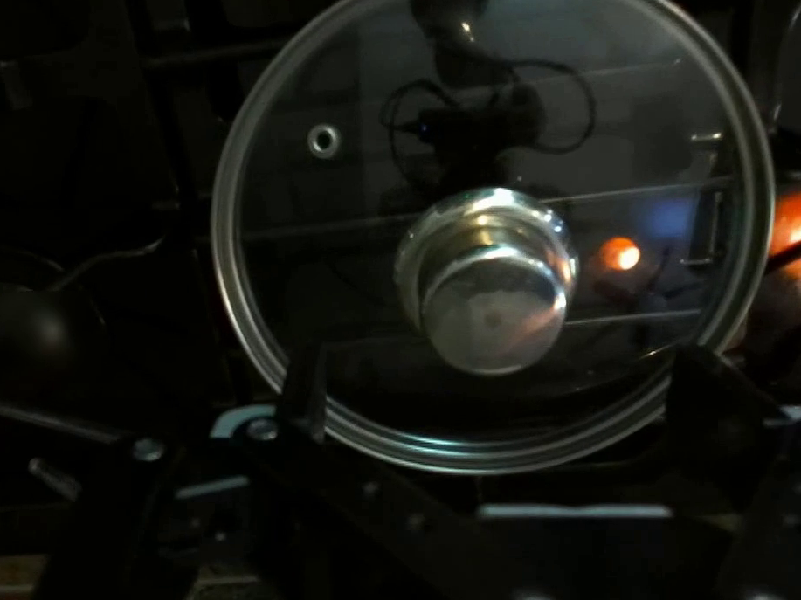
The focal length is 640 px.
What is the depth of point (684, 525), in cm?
9.4
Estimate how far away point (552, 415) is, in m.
0.274
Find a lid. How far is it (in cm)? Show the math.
Pixel: (494, 184)
Edges: (212, 229), (769, 229)
Apparent size = 769 − 212 = 557 px
Physical size ≈ 19.7 cm
Depth = focal length × physical size ÷ apparent size = 640 × 19.7 ÷ 557 = 22.6 cm
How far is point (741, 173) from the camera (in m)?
0.219
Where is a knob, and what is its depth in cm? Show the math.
Pixel: (486, 261)
Edges: (432, 209), (551, 346)
Apparent size = √((551 − 432)² + (346 − 209)²) = 181 px
Physical size ≈ 6.2 cm
Depth = focal length × physical size ÷ apparent size = 640 × 6.2 ÷ 181 = 21.9 cm
